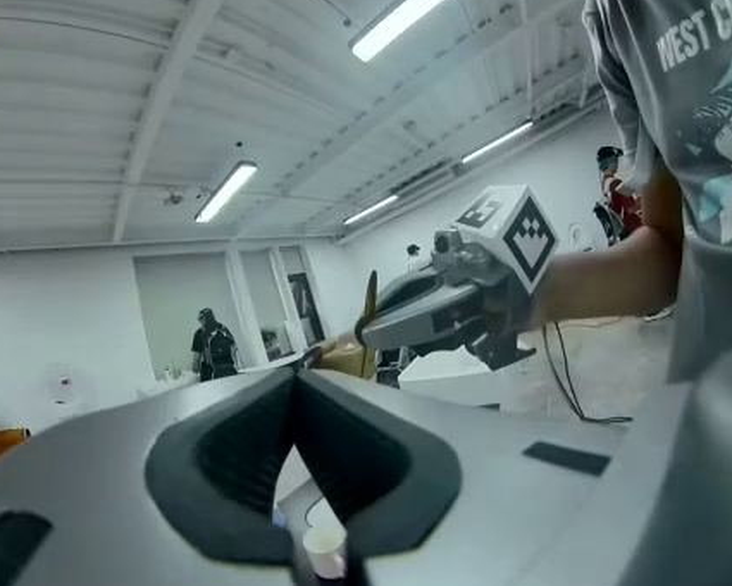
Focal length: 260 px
How far into the scene is the spot at (415, 57), counting from the camera (m)?
1.7 meters
Find the distance between the spot at (269, 226) and the camera. Give it in m.
4.3 meters
Calculate the distance from the spot at (64, 236) to the spot at (259, 71). Give it in m.
3.0 meters
Measure the spot at (269, 226) to the spot at (415, 57), straight line. Give it in m.
3.5 meters
